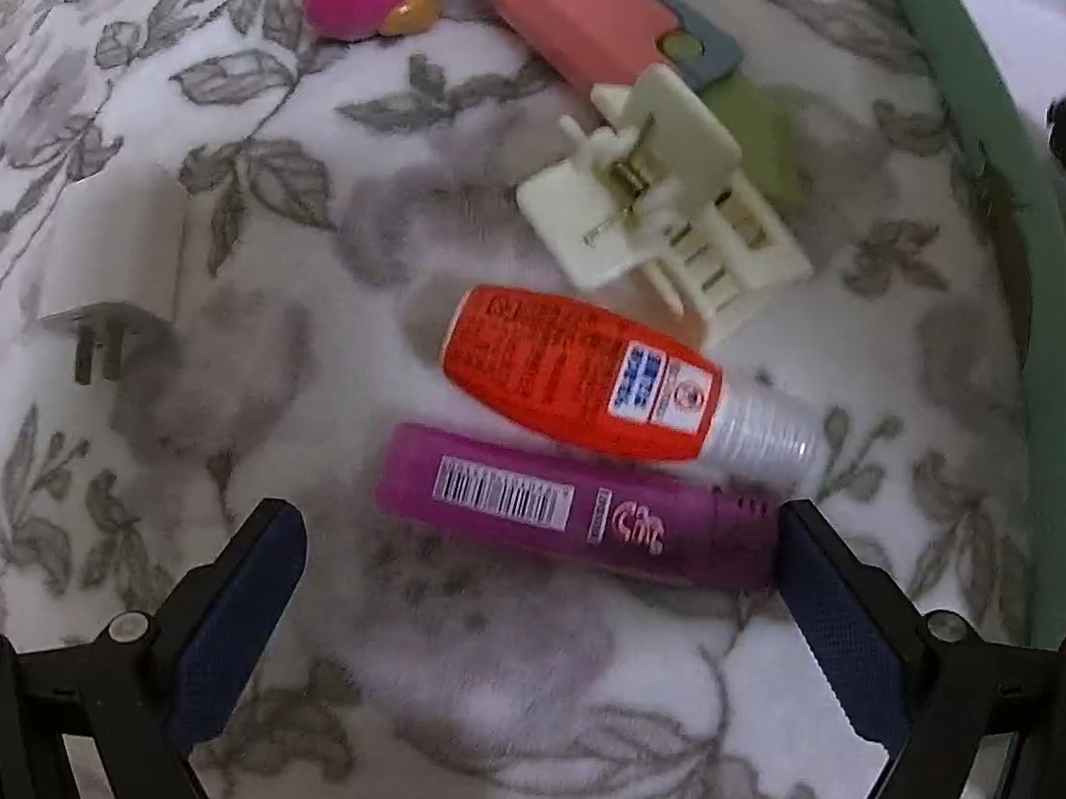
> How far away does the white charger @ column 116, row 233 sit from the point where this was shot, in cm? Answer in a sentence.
The white charger @ column 116, row 233 lies at roughly 12.2 cm from the camera.
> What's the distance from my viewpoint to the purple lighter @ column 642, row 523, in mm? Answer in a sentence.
The purple lighter @ column 642, row 523 sits 107 mm from the camera.
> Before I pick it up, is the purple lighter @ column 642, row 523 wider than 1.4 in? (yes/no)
no
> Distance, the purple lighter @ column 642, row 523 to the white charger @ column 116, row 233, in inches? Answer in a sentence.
The straight-line distance between the purple lighter @ column 642, row 523 and the white charger @ column 116, row 233 is 5.7 in.
